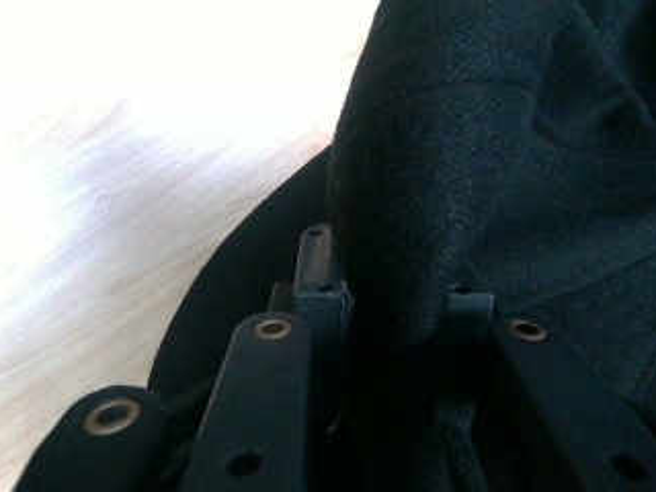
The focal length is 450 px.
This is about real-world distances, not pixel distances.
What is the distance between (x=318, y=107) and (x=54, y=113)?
216 millimetres

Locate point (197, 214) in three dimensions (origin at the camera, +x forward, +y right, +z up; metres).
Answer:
(0.363, -0.106, 0.026)

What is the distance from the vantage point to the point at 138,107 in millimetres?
360

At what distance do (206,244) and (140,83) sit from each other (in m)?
0.143

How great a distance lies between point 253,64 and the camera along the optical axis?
0.401m

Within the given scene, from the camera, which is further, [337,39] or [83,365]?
[337,39]

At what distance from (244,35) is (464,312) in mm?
395

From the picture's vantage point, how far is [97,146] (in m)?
0.345

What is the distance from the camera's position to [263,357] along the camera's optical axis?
0.069 metres

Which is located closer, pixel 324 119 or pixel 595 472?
pixel 595 472

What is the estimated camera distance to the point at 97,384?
1.053ft

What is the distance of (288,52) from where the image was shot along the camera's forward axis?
0.415 m

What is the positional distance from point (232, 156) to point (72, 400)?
0.724 feet

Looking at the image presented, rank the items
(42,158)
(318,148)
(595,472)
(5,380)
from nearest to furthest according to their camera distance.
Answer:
(595,472), (5,380), (42,158), (318,148)

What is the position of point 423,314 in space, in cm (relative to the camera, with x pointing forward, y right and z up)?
(7.9, 1.7, -1.2)

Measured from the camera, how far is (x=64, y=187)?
1.094ft

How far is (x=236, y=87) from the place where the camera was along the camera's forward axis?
39.2cm

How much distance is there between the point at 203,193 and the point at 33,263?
0.431ft

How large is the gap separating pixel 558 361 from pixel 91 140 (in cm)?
36.7

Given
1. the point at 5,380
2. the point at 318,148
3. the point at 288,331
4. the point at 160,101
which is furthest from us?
the point at 318,148

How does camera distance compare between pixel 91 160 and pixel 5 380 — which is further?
pixel 91 160

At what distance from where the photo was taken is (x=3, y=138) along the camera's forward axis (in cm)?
32.5

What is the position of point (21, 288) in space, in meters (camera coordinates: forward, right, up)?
(0.314, -0.216, -0.030)
